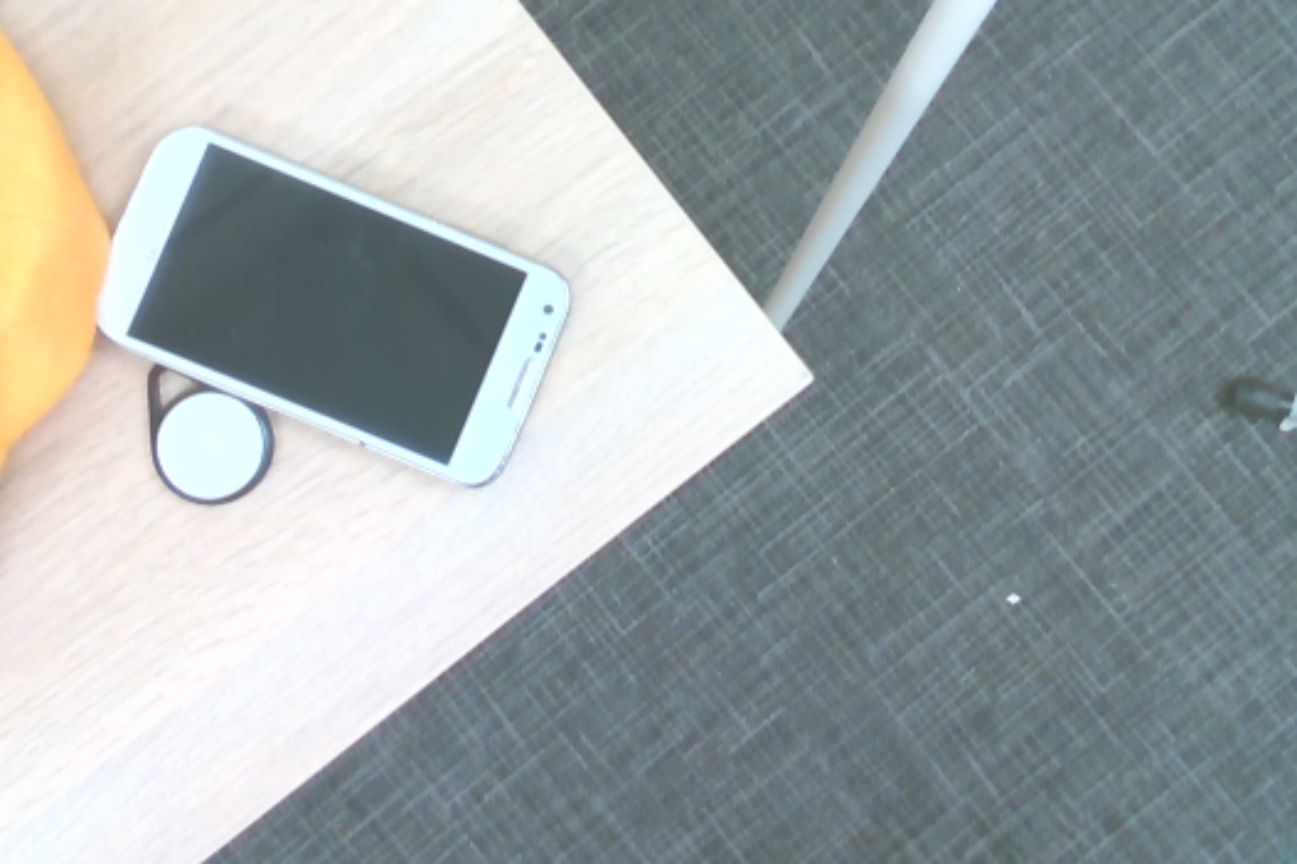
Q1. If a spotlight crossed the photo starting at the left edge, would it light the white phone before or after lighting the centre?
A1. before

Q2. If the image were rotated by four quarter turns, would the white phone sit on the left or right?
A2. left

